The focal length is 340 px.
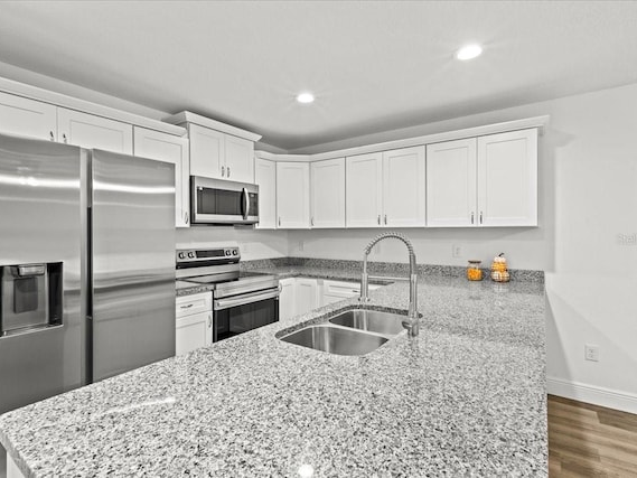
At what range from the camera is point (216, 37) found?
190 centimetres

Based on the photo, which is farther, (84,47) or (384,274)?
(384,274)

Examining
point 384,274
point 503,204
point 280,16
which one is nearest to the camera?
point 280,16

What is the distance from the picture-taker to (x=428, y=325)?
150cm

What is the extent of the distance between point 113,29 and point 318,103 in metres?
1.54

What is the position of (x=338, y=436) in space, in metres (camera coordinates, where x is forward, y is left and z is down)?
(0.68, -0.04, 0.39)

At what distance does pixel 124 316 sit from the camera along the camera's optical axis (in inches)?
77.9

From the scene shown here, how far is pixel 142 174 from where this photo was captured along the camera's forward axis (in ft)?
6.83

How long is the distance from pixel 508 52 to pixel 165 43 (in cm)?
204

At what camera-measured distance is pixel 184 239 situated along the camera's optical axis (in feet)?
10.5

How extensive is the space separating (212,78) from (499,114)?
251 centimetres

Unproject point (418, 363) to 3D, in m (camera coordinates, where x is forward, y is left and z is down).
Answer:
(1.07, -0.31, 0.39)

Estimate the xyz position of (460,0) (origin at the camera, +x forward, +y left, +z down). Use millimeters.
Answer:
(1622, -671, -1126)

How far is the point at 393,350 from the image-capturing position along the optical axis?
1.17m

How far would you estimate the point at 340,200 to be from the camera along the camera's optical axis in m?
3.76

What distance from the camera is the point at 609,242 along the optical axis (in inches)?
106

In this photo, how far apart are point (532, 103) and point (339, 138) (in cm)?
191

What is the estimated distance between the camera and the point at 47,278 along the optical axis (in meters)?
1.68

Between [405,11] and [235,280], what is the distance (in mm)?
2346

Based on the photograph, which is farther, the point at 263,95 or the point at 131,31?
the point at 263,95

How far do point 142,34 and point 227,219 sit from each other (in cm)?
166

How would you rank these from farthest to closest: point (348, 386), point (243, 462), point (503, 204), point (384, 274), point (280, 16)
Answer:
point (384, 274) > point (503, 204) > point (280, 16) > point (348, 386) > point (243, 462)

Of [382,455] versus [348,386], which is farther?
[348,386]
